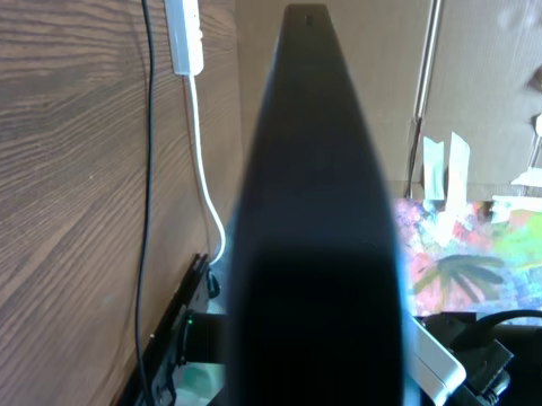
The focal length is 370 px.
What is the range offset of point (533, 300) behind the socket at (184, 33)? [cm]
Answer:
Roughly 61.9 centimeters
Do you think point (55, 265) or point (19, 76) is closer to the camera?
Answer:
Point (19, 76)
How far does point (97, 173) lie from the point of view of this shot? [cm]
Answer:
Roughly 33.6 centimeters
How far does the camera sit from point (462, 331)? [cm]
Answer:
Roughly 25.3 centimeters
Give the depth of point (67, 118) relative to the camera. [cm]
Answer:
Roughly 29.6 centimeters
